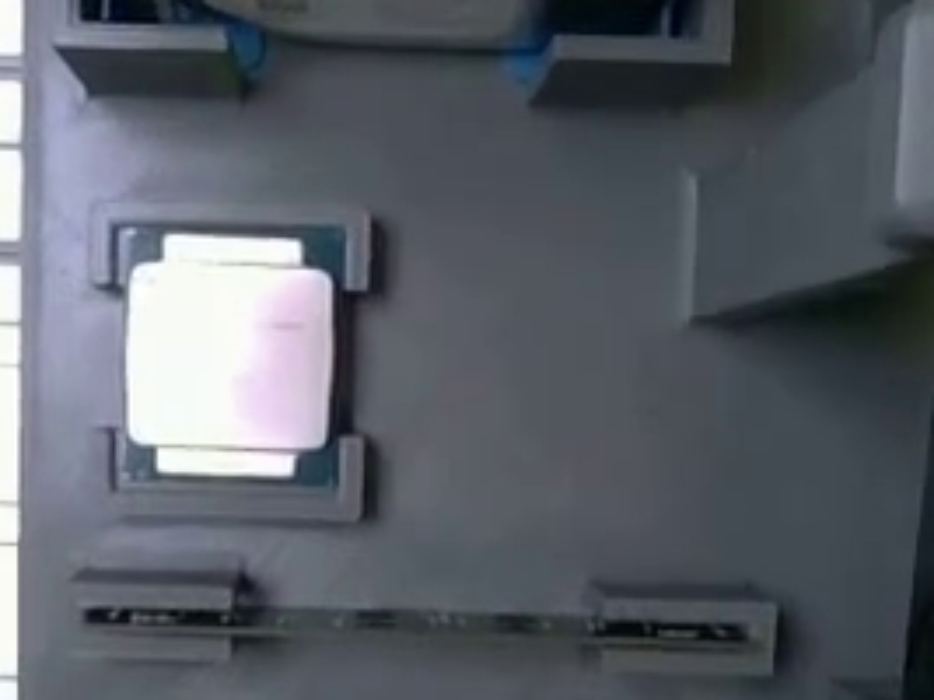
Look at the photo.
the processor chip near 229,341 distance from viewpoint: 28.3 cm
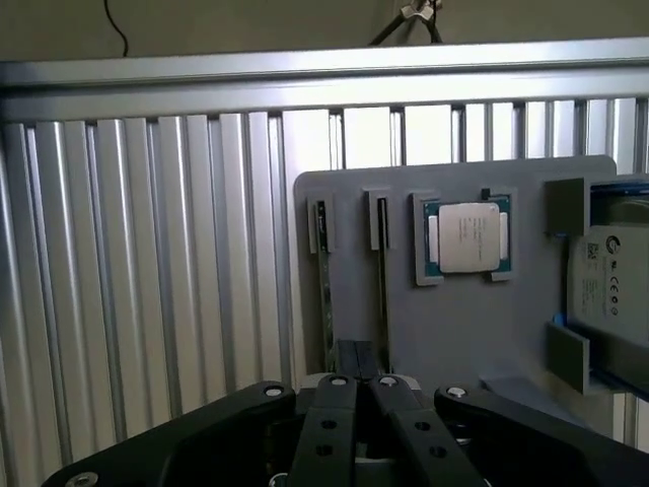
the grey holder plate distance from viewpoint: 26.4 cm
